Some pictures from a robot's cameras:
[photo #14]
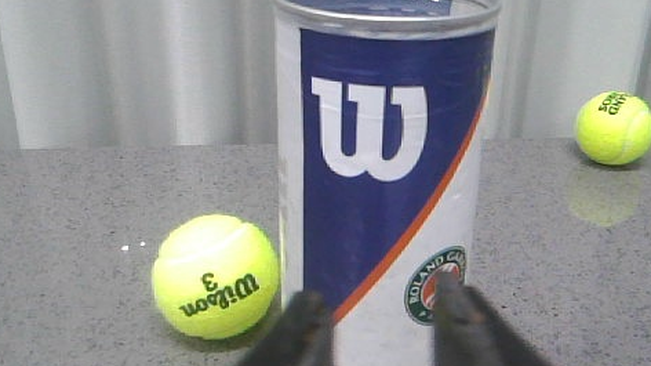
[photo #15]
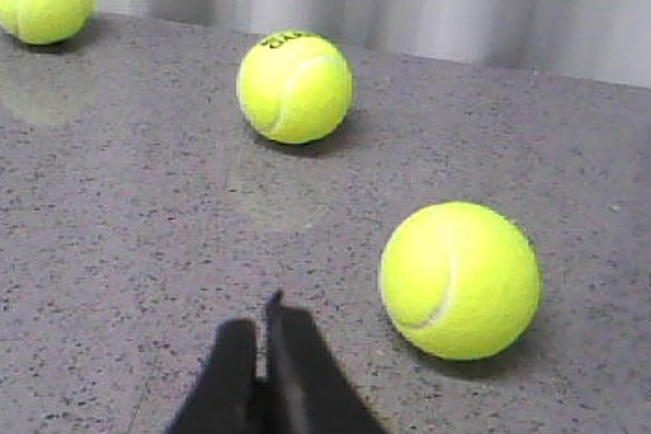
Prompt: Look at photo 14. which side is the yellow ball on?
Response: left

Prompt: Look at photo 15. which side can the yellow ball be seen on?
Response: right

